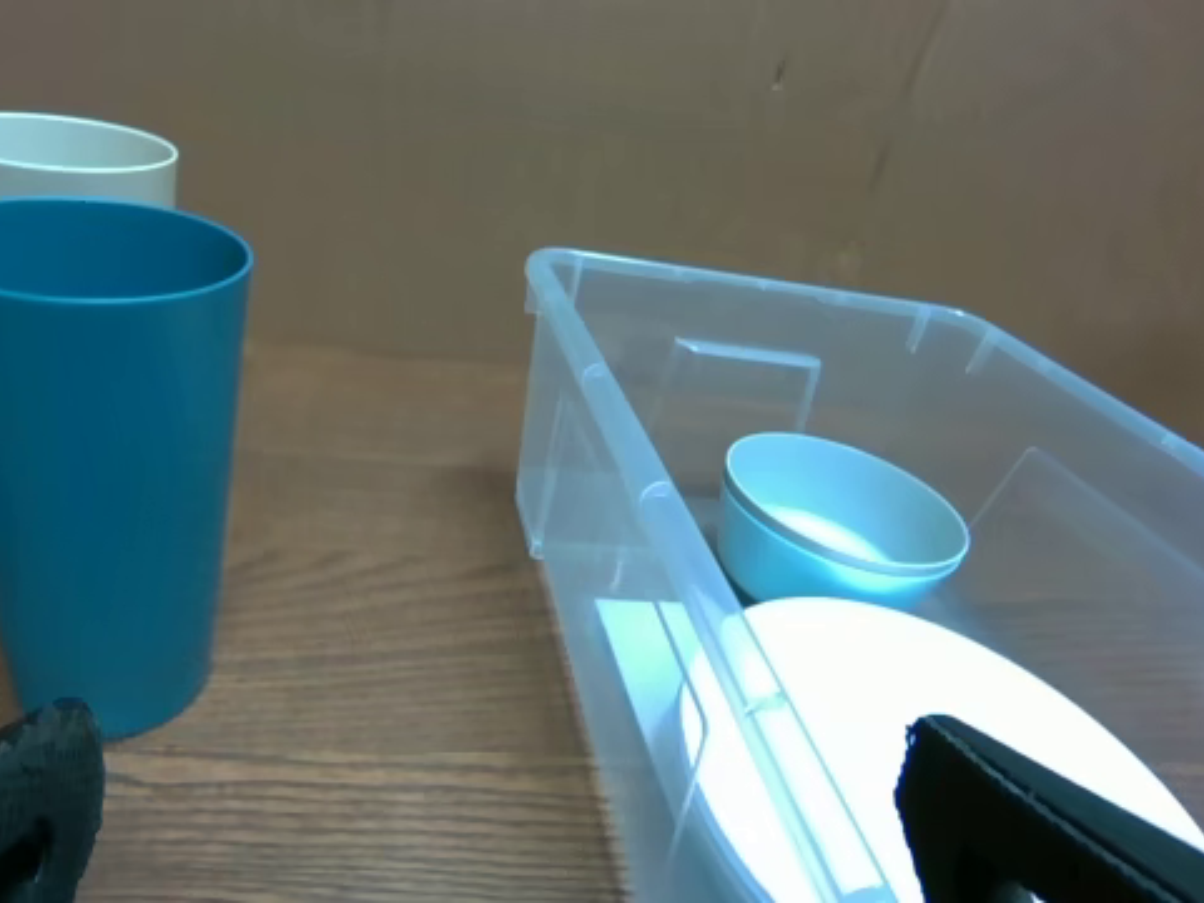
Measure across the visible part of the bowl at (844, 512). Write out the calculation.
True size ≈ 11.8 cm
Edges: (721, 512), (967, 525)
Apparent size = √((967 - 721)² + (525 - 512)²) = 246 px
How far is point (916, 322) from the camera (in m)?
0.47
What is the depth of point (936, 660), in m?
0.35
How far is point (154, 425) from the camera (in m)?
0.22
